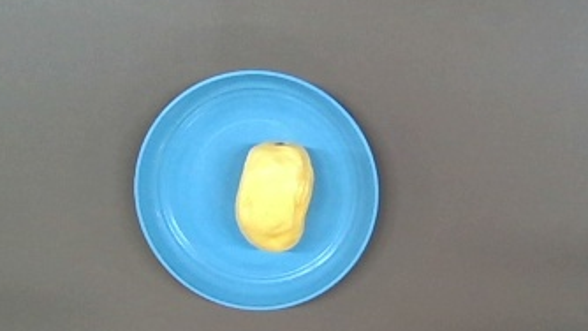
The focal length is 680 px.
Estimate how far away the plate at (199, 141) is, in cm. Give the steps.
True size ~ 20.0 cm
Opposite edges: (134, 190), (377, 190)
Size in pixels = 377 - 134 = 243 px
Depth = focal length * true size / size in pixels = 680 * 20.0 / 243 = 56.0 cm
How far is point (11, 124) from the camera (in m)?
0.565
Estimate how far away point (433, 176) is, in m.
0.578
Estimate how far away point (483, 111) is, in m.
0.565
